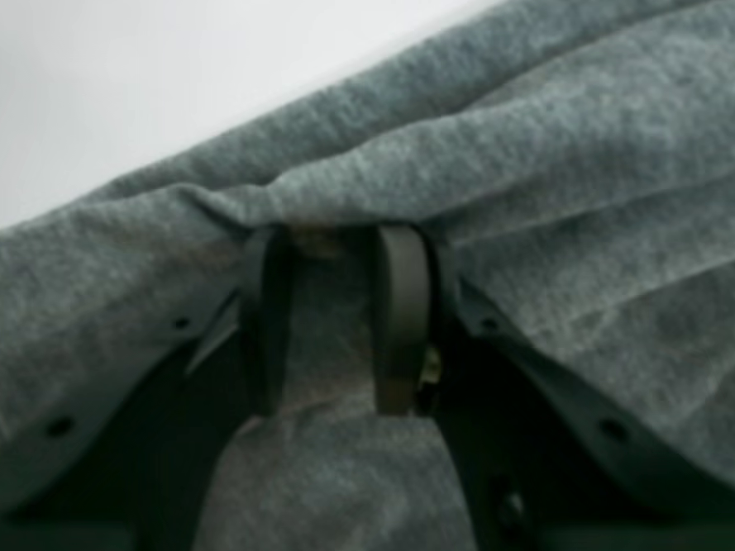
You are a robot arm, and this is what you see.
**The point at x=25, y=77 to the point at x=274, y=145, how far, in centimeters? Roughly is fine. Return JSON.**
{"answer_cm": 7}

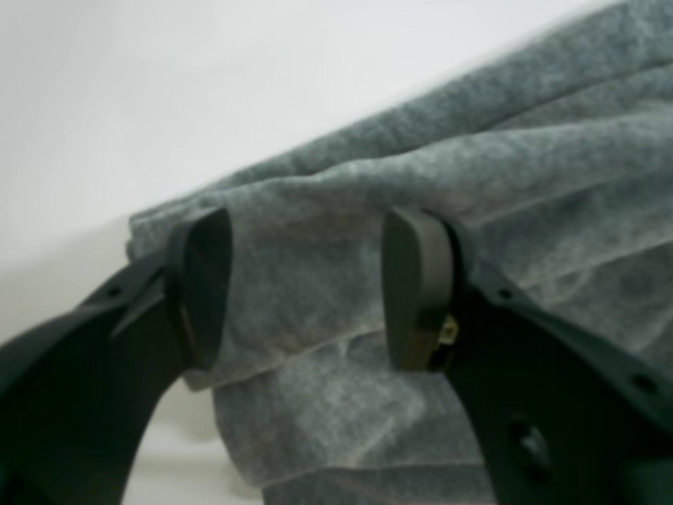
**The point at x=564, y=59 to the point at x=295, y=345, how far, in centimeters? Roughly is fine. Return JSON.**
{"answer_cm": 13}

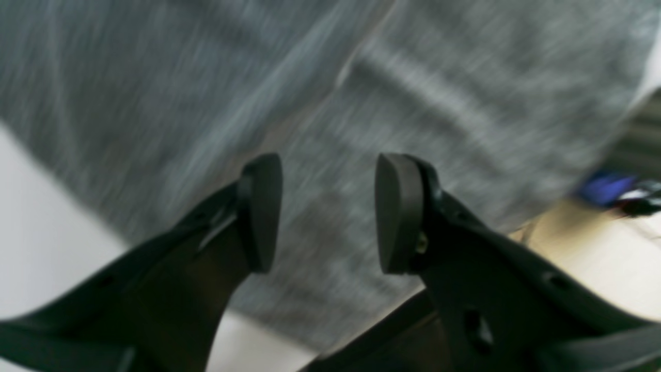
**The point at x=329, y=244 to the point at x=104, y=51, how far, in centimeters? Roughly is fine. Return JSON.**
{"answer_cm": 15}

